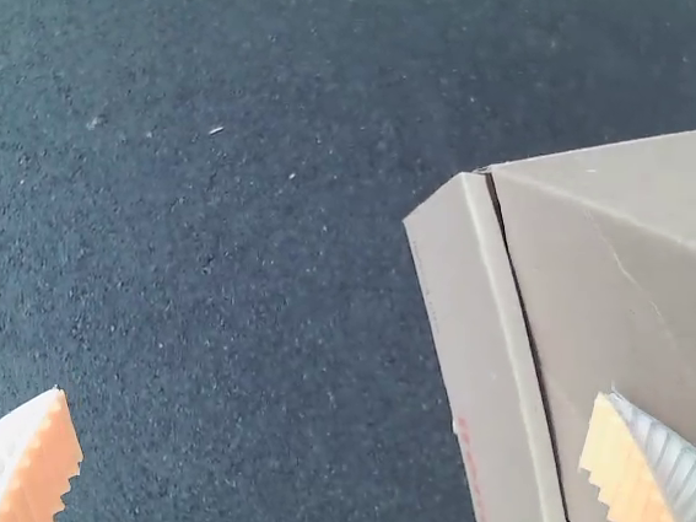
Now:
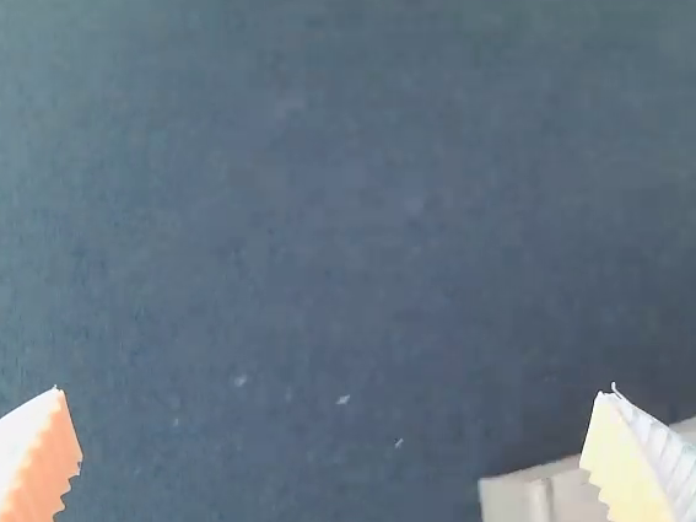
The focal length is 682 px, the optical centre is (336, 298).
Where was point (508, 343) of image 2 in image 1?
[414, 76]
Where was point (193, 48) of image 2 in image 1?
out of view
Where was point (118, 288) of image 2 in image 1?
out of view
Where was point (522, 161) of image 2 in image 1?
out of view
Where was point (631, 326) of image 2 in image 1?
[573, 64]
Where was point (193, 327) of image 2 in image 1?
[35, 92]
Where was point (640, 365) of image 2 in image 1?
[589, 111]
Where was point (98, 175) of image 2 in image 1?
out of view
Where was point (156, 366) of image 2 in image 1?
out of view
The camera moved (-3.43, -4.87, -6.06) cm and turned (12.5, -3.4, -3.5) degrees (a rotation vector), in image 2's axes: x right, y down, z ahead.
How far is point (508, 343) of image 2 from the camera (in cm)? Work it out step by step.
Match in image 1: (414, 76)
Lens distortion: too large to triangulate
Estimated depth ≈ 31.5 cm
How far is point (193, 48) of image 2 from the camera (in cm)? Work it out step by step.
Match in image 1: out of view, so can't triangulate
Estimated depth ≈ 34.3 cm
